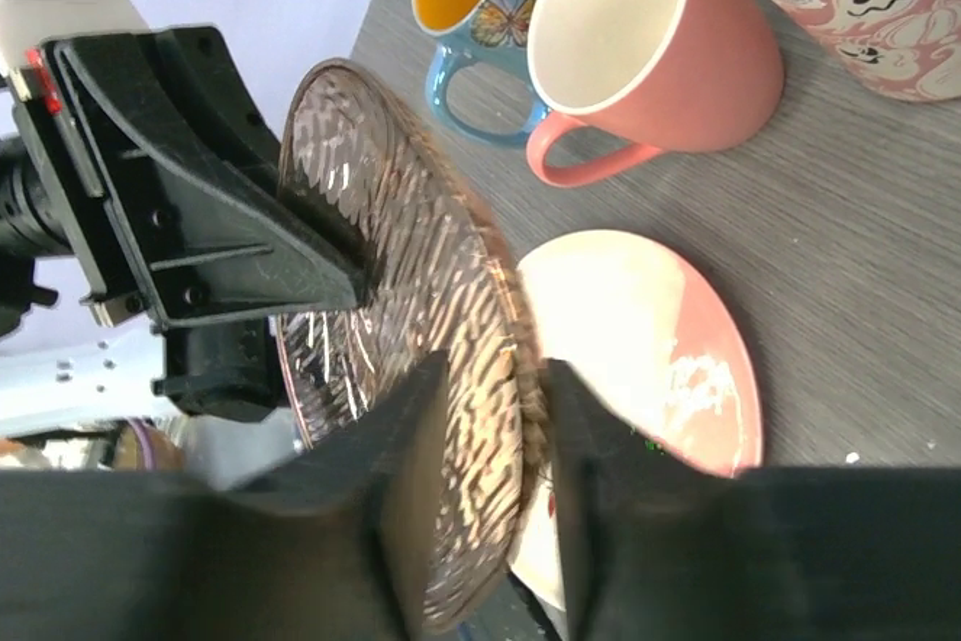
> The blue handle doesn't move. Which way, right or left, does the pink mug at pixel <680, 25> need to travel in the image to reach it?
left
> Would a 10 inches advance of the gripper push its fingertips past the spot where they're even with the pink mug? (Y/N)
Y
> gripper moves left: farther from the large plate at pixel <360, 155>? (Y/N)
N
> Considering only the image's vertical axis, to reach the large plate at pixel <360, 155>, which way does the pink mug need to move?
down
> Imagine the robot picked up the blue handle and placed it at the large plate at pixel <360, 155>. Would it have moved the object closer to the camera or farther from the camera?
closer
